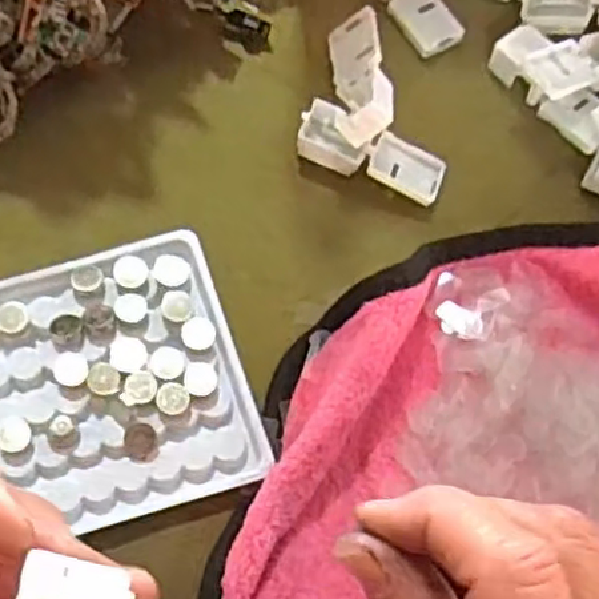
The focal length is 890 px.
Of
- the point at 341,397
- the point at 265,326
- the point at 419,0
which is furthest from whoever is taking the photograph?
the point at 419,0

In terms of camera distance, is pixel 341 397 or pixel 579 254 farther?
pixel 579 254

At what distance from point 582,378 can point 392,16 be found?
0.160m

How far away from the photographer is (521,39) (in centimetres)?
36.3

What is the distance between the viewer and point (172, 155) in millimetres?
342

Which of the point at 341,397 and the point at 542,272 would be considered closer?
the point at 341,397

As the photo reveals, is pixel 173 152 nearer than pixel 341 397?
No

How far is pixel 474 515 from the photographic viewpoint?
212mm

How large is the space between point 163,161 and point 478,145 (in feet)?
0.393

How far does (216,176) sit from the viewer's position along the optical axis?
0.341m

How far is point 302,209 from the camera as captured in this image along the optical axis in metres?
0.338

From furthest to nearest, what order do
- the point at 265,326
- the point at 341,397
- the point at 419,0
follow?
the point at 419,0
the point at 265,326
the point at 341,397

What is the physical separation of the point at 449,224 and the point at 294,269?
2.39 inches

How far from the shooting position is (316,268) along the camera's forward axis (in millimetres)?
330

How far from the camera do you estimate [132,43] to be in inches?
13.85

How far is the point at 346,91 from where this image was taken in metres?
0.346

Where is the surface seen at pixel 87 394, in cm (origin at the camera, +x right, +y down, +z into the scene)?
(-7.3, 3.3, 29.7)

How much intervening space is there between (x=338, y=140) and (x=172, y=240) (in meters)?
0.072

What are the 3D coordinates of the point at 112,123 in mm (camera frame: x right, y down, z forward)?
(-71, -64, 342)

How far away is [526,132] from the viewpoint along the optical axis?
361 mm

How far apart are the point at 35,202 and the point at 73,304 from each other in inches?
1.79

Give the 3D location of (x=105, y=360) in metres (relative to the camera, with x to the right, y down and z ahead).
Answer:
(-0.067, 0.021, 0.301)

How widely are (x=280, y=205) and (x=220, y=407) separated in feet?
0.267
